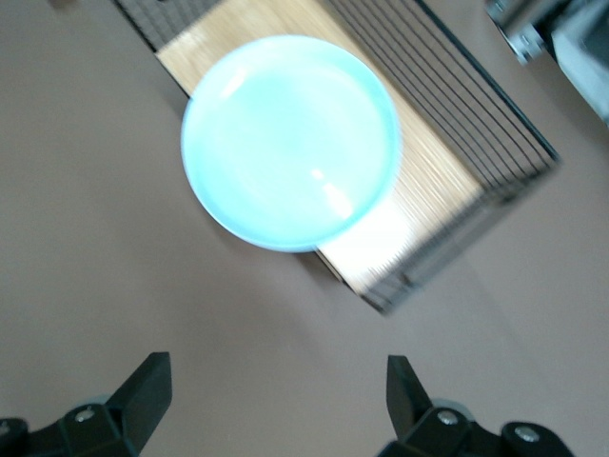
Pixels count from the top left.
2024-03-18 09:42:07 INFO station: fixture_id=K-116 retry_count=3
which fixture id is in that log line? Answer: The fixture id is K-116.
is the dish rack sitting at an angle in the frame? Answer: Yes, the rack is tilted diagonally in the frame.
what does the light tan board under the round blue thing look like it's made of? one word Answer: Wood
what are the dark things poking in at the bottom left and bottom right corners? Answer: black gripper fingers
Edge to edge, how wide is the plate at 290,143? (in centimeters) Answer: 18.5 centimeters.
